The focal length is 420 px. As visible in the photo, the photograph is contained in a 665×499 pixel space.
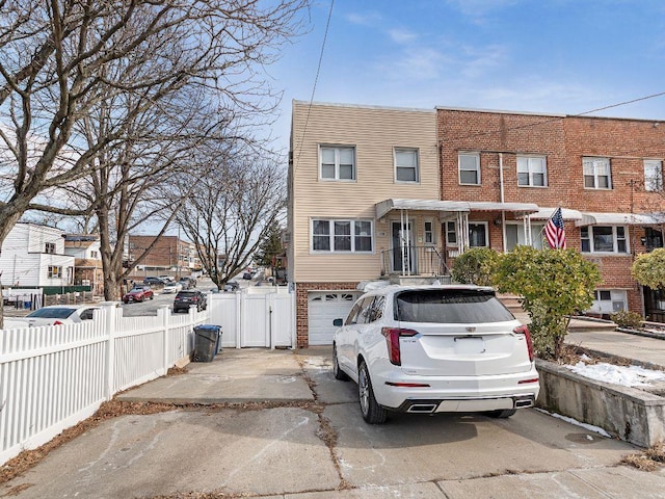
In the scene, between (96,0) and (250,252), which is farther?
(250,252)

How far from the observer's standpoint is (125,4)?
17.2 ft

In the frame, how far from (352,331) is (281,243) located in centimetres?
2728

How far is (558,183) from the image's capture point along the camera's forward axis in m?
16.7

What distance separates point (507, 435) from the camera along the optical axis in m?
4.71

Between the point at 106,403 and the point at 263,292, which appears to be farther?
the point at 263,292

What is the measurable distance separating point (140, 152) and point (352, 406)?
5.97 metres

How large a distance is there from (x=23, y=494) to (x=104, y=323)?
2.82 metres

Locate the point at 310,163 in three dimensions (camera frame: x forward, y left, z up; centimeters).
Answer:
(1536, 81, 311)

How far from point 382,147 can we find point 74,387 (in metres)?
13.2

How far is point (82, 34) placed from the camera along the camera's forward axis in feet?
17.5

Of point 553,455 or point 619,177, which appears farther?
point 619,177

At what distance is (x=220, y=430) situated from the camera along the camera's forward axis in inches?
195

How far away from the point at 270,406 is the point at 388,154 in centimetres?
1188

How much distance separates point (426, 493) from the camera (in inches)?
133

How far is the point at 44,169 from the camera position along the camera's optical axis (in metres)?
5.54

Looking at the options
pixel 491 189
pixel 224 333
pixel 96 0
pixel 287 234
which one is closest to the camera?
pixel 96 0

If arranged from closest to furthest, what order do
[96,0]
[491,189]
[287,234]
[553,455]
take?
[553,455] → [96,0] → [491,189] → [287,234]

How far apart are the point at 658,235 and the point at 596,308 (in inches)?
166

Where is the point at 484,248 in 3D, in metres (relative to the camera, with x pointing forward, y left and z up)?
(13.42, -4.83, 0.02)

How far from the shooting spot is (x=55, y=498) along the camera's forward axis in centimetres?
334

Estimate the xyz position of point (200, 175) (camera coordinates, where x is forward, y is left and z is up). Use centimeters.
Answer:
(801, 251, 141)

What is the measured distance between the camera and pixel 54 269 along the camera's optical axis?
43625mm
